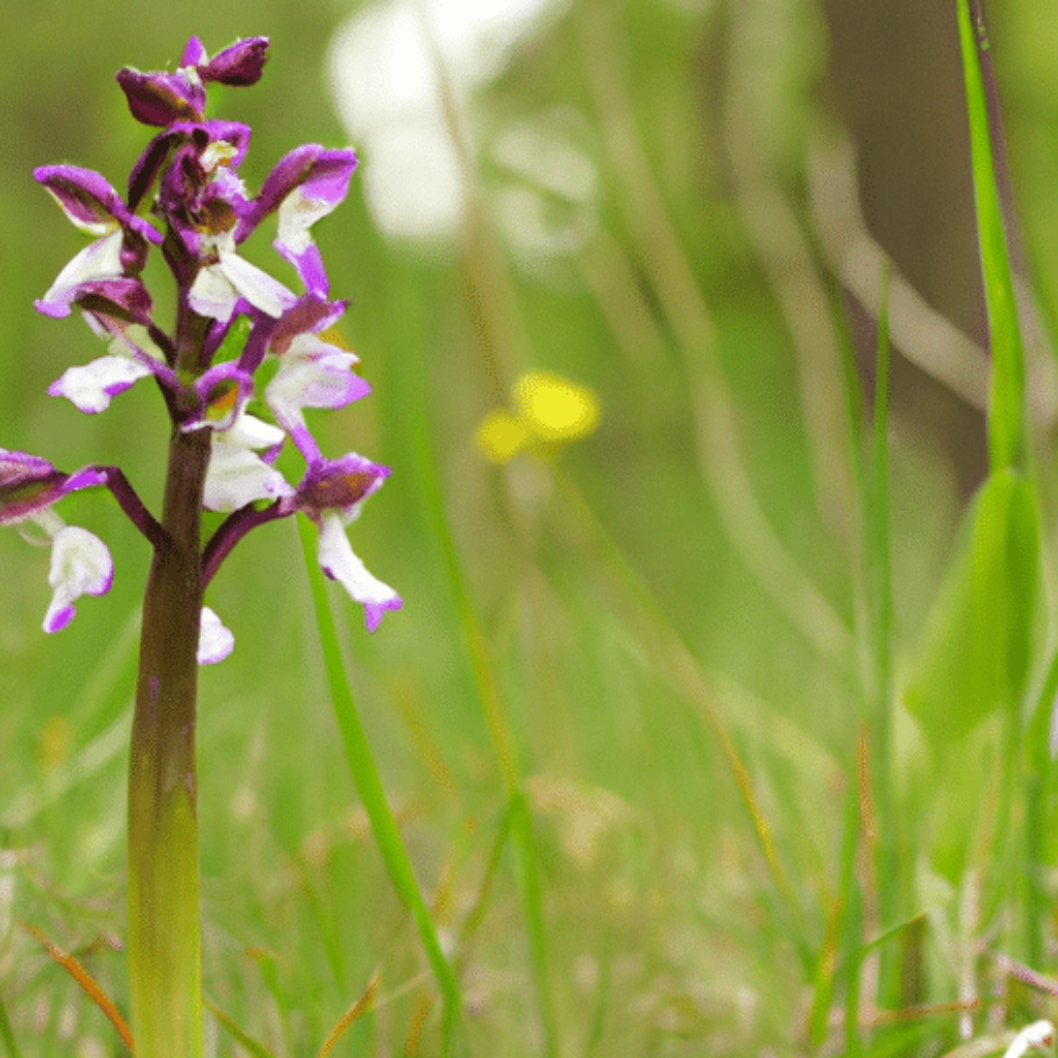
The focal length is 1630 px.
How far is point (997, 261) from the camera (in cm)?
19.2
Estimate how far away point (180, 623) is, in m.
0.158
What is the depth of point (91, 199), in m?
0.159
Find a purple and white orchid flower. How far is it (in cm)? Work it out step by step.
Position in the image: (218, 323)
Edge pixels: (193, 38), (218, 658)
Apparent span = √((218 − 193)² + (658 − 38)²) = 621 px
True span ≈ 6.1 cm
Distance = focal length × true span ÷ apparent span = 1630 × 6.1 ÷ 621 = 16.0 cm
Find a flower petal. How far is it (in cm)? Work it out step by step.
Position in the image: (313, 387)
Edge pixels: (290, 434), (331, 346)
Apparent span = √((331 − 290)² + (434 − 346)²) = 97 px
True span ≈ 1.0 cm
Distance = focal length × true span ÷ apparent span = 1630 × 1.0 ÷ 97 = 16.8 cm
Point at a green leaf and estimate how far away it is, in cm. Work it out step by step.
Position in the image: (982, 616)
Edge pixels: (945, 744), (1019, 474)
Apparent span = √((1019 − 945)² + (744 − 474)²) = 280 px
True span ≈ 3.7 cm
Distance = focal length × true span ÷ apparent span = 1630 × 3.7 ÷ 280 = 21.5 cm
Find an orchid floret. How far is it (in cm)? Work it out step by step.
Position in the image: (75, 573)
Edge pixels: (56, 631), (87, 532)
Apparent span = √((87 − 56)² + (631 − 532)²) = 104 px
True span ≈ 1.0 cm
Distance = focal length × true span ÷ apparent span = 1630 × 1.0 ÷ 104 = 15.7 cm
